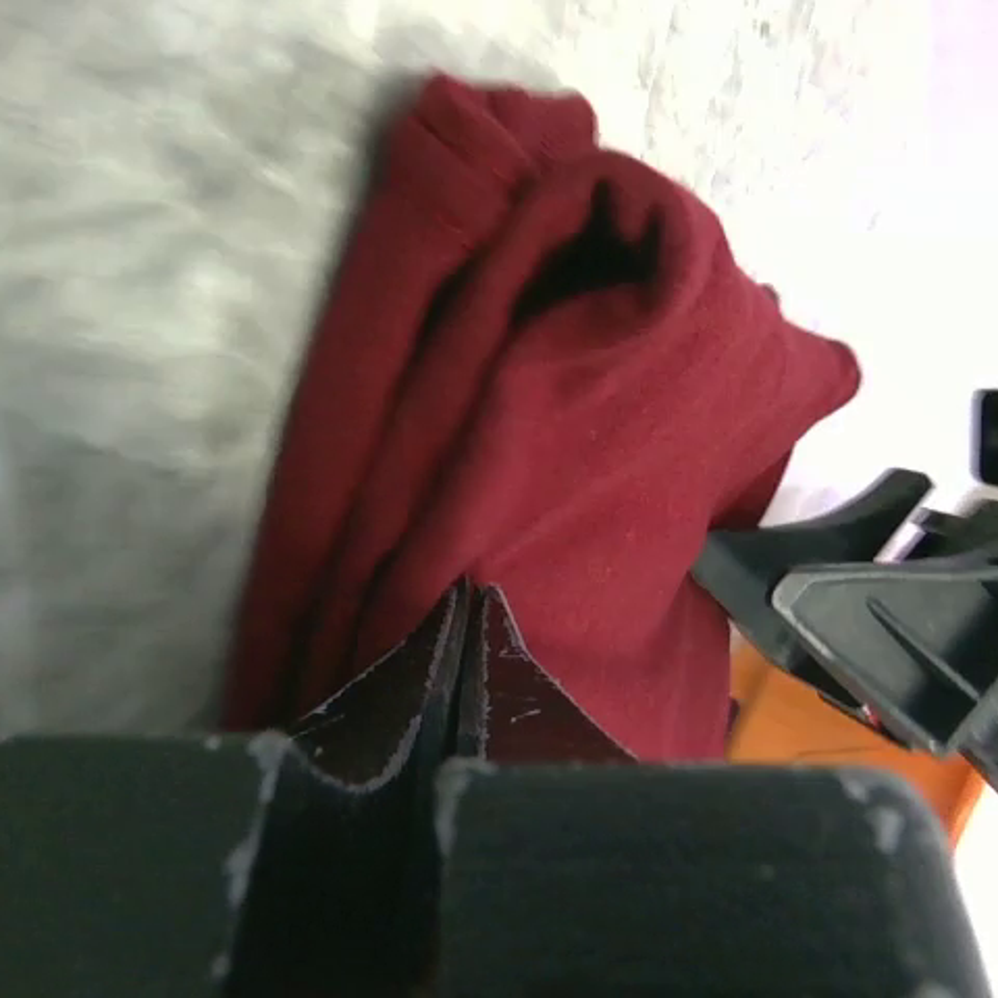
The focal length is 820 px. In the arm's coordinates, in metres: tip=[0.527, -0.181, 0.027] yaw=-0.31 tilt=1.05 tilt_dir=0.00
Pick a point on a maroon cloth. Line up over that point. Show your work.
Maroon cloth: pixel (552, 385)
Spot straight below the gripper: (424, 580)
Error right in the image ≈ 0.006 m
Error up in the image ≈ 0.045 m
Image right, in the arm's axes = (cos(yaw), sin(yaw)) = (cos(-0.31), sin(-0.31)) = (0.952, -0.305)
Image up, in the arm's axes = (-sin(yaw), cos(yaw)) = (0.305, 0.952)
Move = error right · image right + error up · image up = 0.006 · (0.952, -0.305) + 0.045 · (0.305, 0.952) = (0.019, 0.041) m
Target = tip + move = (0.527, -0.181) + (0.019, 0.041) = (0.546, -0.140) m
Distance to move = √(0.019² + 0.041²) = 0.045 m
Lined up before moving (within 0.02 m)? 0.045 ≥ 0.02, so no
